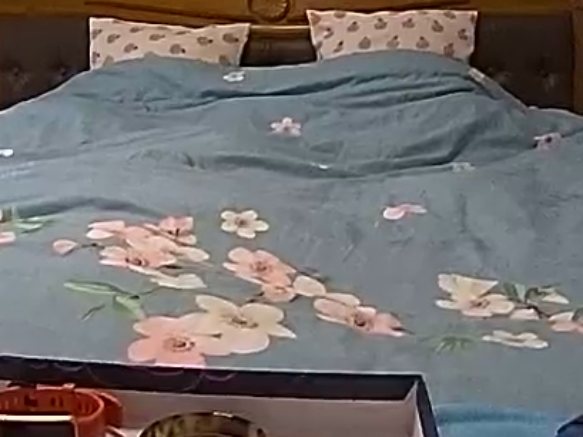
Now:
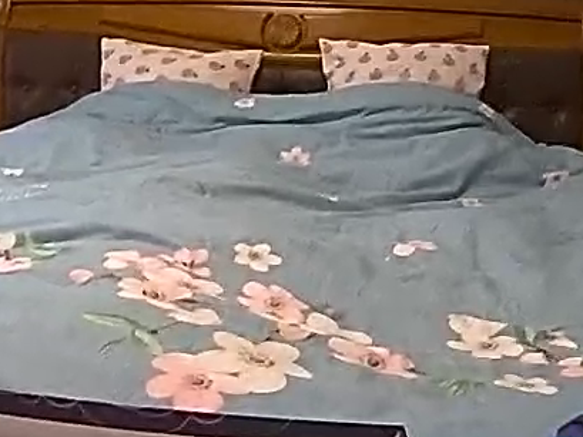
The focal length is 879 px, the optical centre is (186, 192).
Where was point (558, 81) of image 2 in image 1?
[547, 45]
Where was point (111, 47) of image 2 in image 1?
[99, 27]
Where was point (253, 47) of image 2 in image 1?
[240, 21]
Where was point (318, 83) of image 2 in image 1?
[307, 54]
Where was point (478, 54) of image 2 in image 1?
[466, 20]
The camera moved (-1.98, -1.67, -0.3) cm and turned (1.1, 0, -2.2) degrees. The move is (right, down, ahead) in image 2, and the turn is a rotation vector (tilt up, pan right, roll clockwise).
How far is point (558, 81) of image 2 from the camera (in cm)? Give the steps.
Same point in image 1: (547, 45)
Lens distortion: too large to triangulate
Depth ≈ 217.7 cm
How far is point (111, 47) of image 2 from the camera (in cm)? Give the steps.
Same point in image 1: (99, 27)
Lens distortion: small
Without the rotation = (99, 27) rotated by (-1.1, 0, 2.2) degrees = (105, 41)
Shift in x = 105 − 111 = -6 px, too small to triangulate
Depth ≈ 242.0 cm
